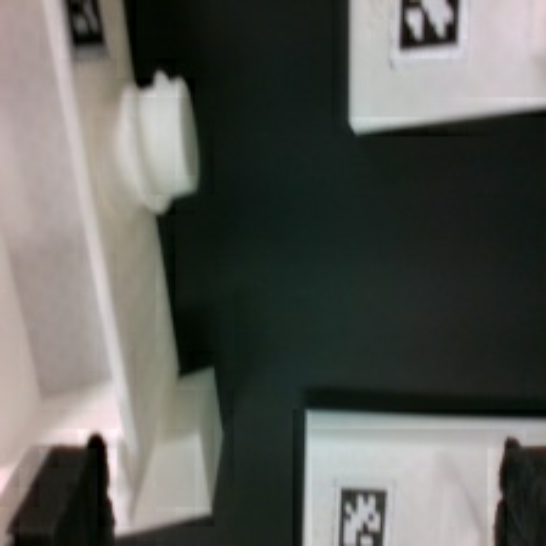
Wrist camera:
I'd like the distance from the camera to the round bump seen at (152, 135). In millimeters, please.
110
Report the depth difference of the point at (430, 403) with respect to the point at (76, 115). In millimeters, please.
68
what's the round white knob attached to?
It's on the side of the white open box-like object at the left.
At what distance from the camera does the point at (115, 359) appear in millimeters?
117
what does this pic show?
It shows white box-like objects with black-and-white square markers on a black surface, seen between dark gripper fingertips.
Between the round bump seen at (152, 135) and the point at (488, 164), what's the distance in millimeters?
124
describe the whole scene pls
A blurry wrist-camera view looks onto a black surface with white box-like objects around it. The one on the left has an open hollow and a round white knob on its side, and the two on the right are flat-faced with black-and-white square markers. Dark gripper tips show at the bottom corners.
